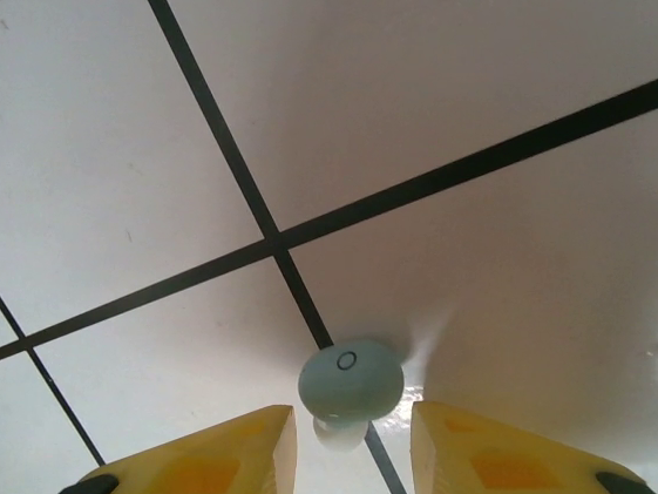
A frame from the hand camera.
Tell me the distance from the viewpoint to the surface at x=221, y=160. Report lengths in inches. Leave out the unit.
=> 3.8
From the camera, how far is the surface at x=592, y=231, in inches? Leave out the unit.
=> 2.9
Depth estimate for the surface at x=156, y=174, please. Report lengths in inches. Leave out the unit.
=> 4.0
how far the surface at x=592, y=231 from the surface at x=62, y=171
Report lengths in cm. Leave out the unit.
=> 11.5
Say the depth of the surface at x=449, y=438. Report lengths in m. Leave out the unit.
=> 0.072
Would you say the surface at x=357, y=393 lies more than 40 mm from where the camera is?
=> Yep
